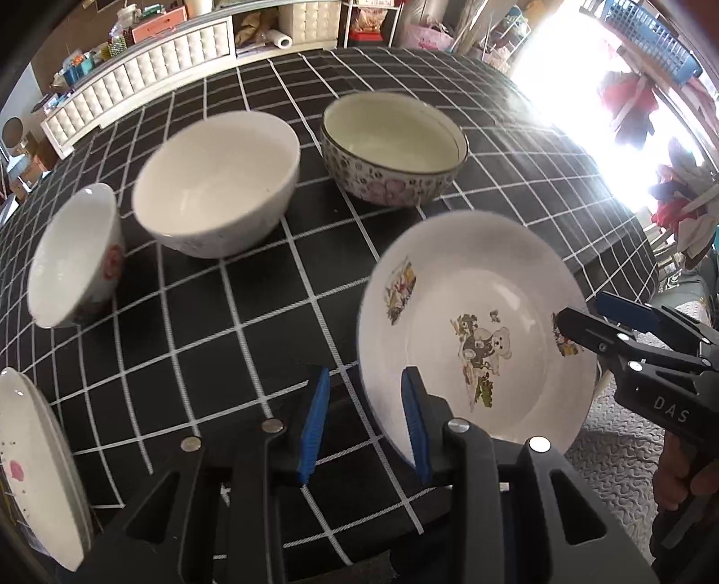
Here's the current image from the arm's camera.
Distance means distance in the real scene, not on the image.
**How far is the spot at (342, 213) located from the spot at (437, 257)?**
approx. 76 mm

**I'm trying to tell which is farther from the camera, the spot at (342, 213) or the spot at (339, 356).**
the spot at (342, 213)

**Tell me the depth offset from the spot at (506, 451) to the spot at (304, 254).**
approx. 112 mm

